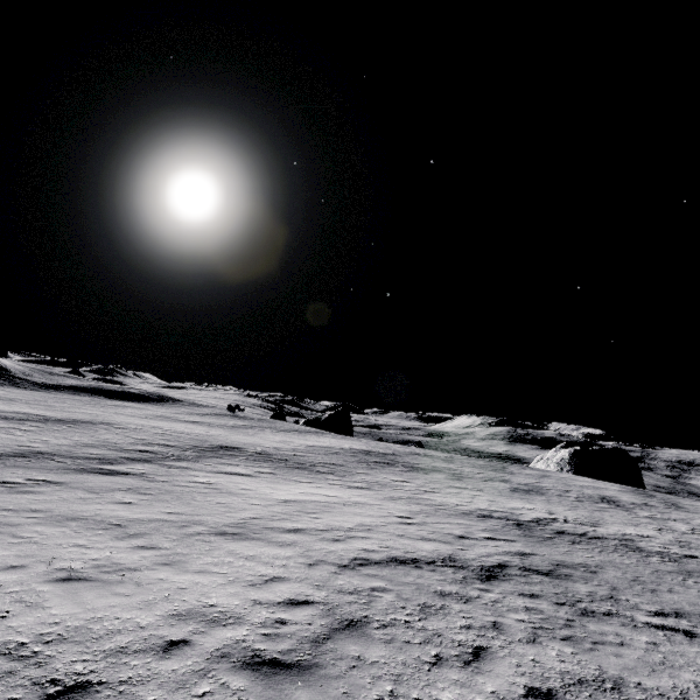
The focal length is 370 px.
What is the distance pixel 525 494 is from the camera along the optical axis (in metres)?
29.2

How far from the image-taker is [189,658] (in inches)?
200

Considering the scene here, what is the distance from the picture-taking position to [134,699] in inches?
168

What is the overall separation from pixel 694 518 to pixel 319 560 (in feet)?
112

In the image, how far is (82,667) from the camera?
4.63m

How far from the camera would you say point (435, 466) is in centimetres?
3960

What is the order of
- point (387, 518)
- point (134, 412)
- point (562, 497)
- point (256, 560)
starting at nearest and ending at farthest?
1. point (256, 560)
2. point (387, 518)
3. point (562, 497)
4. point (134, 412)

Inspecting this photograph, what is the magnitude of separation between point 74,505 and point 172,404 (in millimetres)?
67177

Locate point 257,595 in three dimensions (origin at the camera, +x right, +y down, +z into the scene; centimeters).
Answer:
(-176, 468, 710)

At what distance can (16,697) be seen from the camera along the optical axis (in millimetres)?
4069

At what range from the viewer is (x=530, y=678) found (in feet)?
18.8

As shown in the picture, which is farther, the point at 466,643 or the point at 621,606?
the point at 621,606

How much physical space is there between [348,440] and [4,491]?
152 feet

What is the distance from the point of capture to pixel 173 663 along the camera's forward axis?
4935 mm

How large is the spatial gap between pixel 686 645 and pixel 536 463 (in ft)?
224

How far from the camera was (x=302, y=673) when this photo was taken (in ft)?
16.7

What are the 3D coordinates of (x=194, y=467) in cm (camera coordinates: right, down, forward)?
(-851, 650, 2044)

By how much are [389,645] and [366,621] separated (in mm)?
758

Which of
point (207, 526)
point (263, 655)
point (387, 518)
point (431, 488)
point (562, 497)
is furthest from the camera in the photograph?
point (562, 497)

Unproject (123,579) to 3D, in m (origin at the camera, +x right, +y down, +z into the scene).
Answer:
(-4.27, 4.34, 7.06)

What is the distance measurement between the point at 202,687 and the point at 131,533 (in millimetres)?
6237

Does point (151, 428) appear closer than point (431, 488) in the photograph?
No

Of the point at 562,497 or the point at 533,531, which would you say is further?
the point at 562,497
